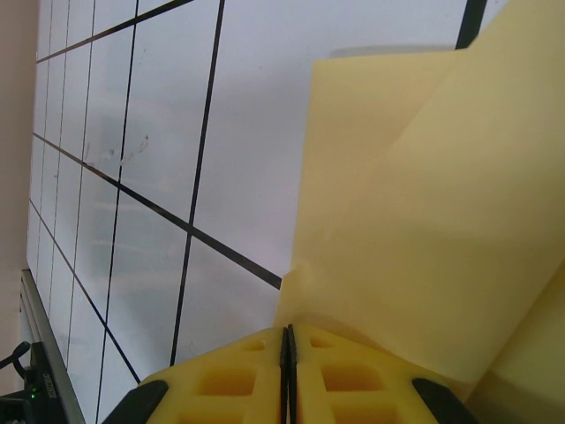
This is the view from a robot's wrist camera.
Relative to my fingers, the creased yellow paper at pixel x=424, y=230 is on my right.
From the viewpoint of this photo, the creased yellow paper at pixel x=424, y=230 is 7 cm away.
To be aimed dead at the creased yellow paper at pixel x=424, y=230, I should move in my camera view up.
